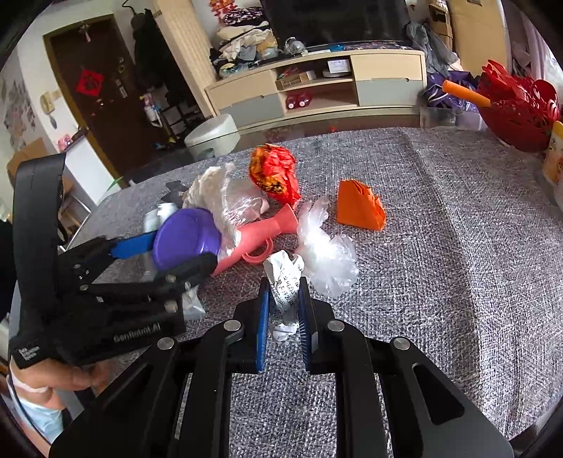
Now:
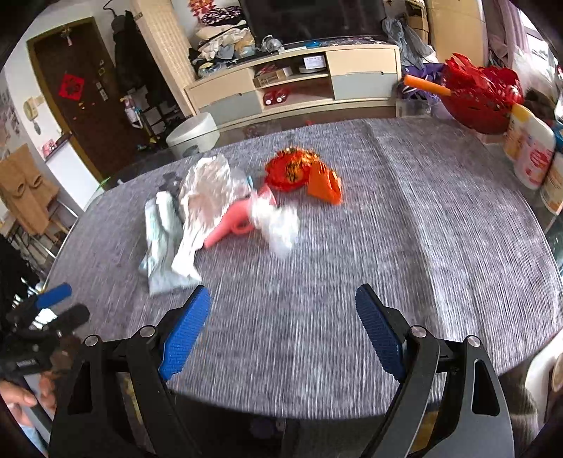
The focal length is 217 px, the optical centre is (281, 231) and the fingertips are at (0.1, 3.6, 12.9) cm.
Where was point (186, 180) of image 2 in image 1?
[189, 193]
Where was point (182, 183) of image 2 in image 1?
[185, 196]
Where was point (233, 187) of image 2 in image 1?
[245, 204]
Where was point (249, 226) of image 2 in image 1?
[264, 255]
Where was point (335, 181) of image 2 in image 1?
[378, 204]
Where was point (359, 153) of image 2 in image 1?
[397, 168]
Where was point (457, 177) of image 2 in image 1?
[504, 203]
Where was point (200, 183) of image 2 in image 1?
[205, 196]
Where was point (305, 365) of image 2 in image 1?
[321, 436]
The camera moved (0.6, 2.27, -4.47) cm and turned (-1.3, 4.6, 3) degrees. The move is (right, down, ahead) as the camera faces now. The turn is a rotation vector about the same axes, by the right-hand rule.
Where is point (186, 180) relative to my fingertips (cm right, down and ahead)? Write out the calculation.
Match in image 1: (189, 193)
Lens distortion: too large to triangulate
Depth by eye ~ 23.5 cm
Right of the camera ~ -11.2 cm
Down from the camera ~ -6.1 cm
From the fingertips = (right, down, depth) - fingertips = (-11.2, -6.1, 23.5) - (0.1, 3.6, 12.9) = (-11.3, -9.7, 10.6) cm
Is that point where the fingertips would close? no
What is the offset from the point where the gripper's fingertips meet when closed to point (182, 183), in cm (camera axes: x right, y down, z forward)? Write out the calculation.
Match in image 1: (185, 196)
Lens distortion: too large to triangulate
Depth by eye ~ 23.9 cm
Right of the camera ~ -11.9 cm
Down from the camera ~ -5.8 cm
From the fingertips = (right, down, depth) - fingertips = (-11.9, -5.8, 23.9) - (0.1, 3.6, 12.9) = (-12.0, -9.4, 11.0) cm
Is that point where the fingertips would close? no
